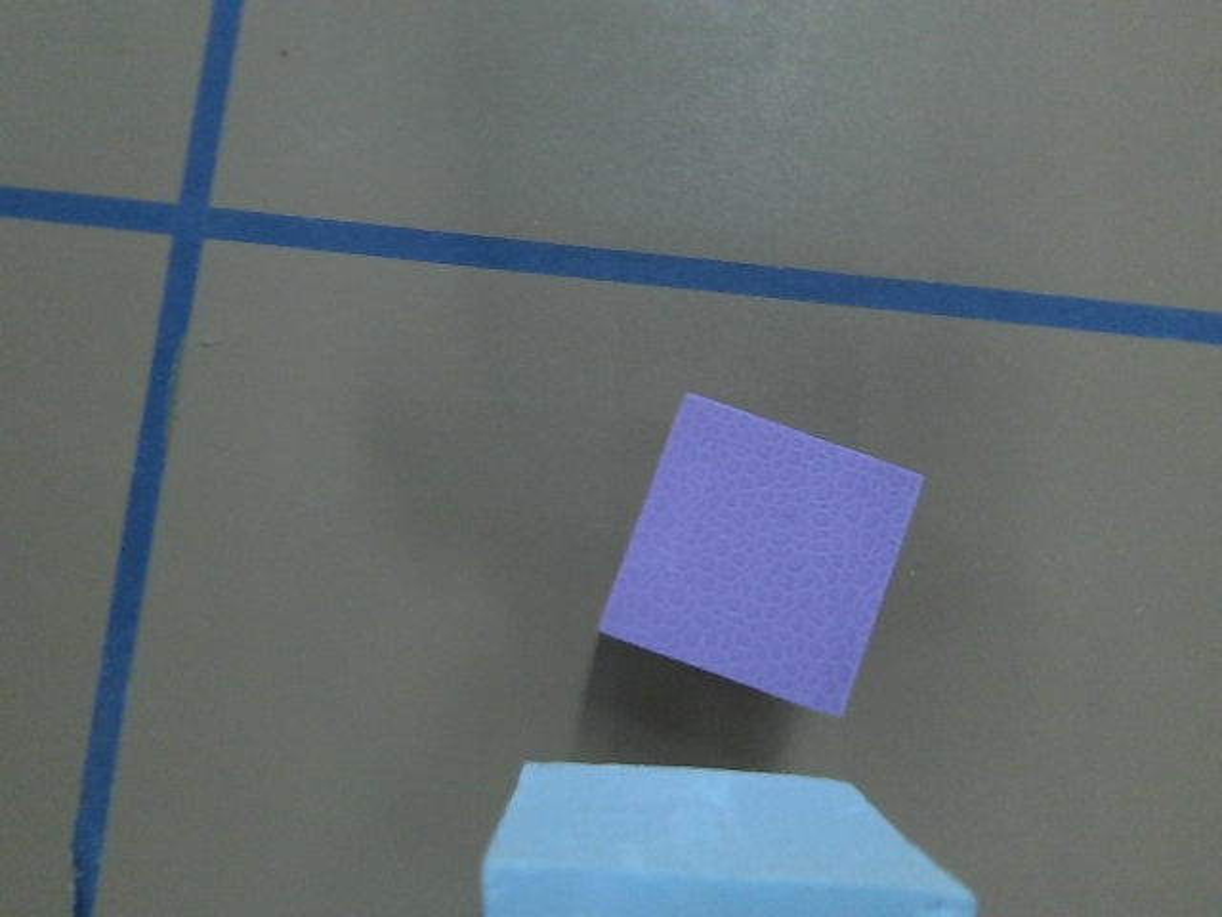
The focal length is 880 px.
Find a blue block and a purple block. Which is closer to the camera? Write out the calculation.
Blue block: at (716, 849), depth ~ 11.5 cm
Purple block: at (764, 554), depth ~ 21.2 cm
Compare the depths: 11.5 < 21.2
Closer to the camera: blue block
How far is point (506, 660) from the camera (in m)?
0.274
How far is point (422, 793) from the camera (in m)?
0.272
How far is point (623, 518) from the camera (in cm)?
27.5
